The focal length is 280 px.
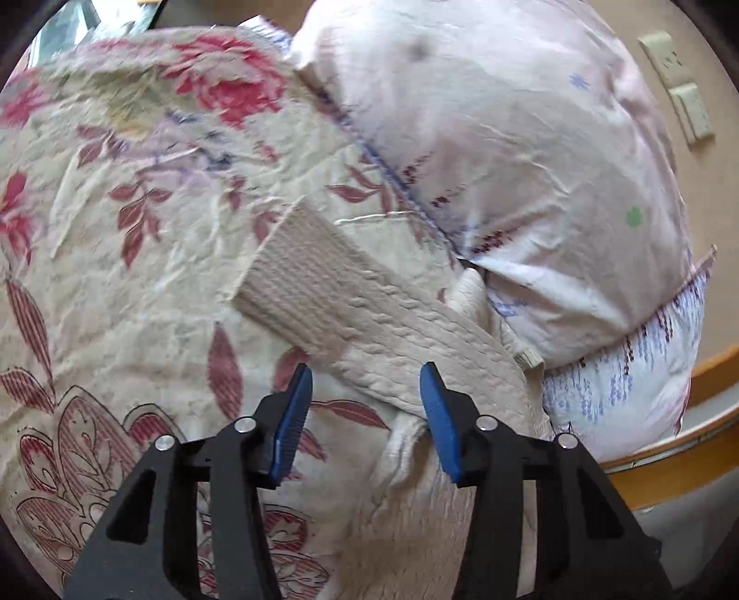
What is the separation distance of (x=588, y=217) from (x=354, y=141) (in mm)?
211

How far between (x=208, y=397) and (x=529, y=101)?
0.871 feet

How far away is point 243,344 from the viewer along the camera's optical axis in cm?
12.1

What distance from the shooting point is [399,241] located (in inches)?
9.28

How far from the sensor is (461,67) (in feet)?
0.472

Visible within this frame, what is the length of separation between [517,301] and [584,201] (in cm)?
12.0

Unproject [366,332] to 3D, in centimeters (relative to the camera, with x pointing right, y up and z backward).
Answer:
(-0.1, -1.8, -16.2)

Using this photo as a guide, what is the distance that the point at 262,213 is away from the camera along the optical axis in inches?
5.89

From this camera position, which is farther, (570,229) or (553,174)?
(570,229)

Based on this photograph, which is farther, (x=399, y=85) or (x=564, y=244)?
(x=564, y=244)

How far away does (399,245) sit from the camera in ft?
0.766

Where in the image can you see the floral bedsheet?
(115, 276)

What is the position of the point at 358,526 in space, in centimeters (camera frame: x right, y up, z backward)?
(-0.5, -12.1, -11.7)

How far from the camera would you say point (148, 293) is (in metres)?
0.096

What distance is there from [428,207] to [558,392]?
35.1 cm

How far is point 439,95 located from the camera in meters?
0.160

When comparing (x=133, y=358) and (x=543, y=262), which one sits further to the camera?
(x=543, y=262)

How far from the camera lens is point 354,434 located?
144 millimetres
